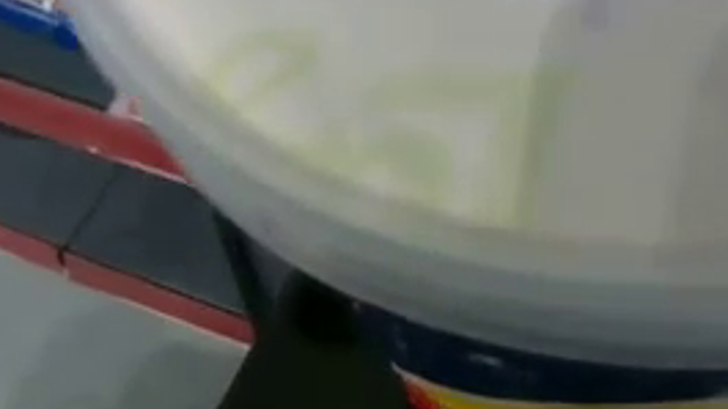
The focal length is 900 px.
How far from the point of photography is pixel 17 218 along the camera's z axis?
1223 millimetres

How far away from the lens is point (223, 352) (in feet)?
3.929

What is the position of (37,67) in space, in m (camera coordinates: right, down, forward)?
(-0.261, -0.114, 0.791)

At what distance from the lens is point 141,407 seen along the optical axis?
3.931 ft

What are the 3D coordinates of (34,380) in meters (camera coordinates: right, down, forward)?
(-0.395, 0.213, 1.239)

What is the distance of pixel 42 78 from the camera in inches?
30.93

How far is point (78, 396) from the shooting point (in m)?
1.221

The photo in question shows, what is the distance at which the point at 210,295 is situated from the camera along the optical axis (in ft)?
3.737

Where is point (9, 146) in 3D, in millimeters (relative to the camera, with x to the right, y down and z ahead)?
(-441, -78, 1251)

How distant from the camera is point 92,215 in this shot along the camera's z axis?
1204 millimetres

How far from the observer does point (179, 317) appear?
1.172 meters

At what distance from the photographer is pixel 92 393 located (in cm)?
121.8
